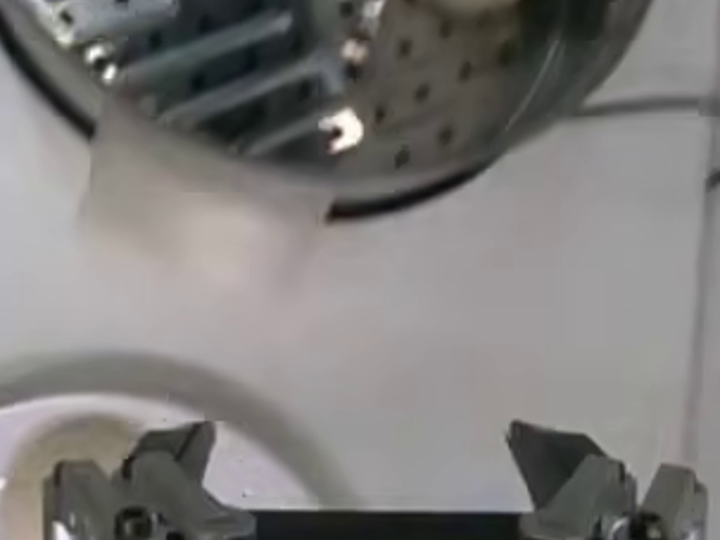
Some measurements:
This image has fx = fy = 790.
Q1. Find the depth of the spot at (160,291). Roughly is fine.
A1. about 45cm

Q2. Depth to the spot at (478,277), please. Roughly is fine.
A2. about 51cm

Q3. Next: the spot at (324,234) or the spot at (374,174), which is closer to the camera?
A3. the spot at (374,174)

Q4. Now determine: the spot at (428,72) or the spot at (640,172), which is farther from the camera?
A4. the spot at (640,172)

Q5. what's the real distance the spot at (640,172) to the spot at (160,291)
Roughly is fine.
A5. about 34cm

